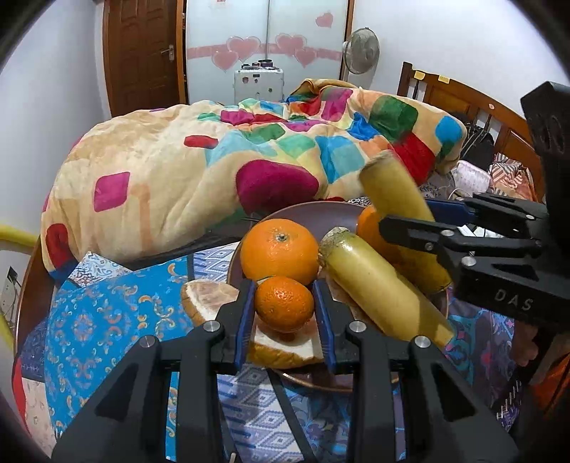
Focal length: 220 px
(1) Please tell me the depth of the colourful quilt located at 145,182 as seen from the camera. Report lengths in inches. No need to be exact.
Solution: 13
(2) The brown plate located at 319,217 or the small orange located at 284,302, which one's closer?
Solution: small orange
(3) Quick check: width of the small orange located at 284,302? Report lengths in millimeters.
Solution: 30
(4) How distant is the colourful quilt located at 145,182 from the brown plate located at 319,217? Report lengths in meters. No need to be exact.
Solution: 0.32
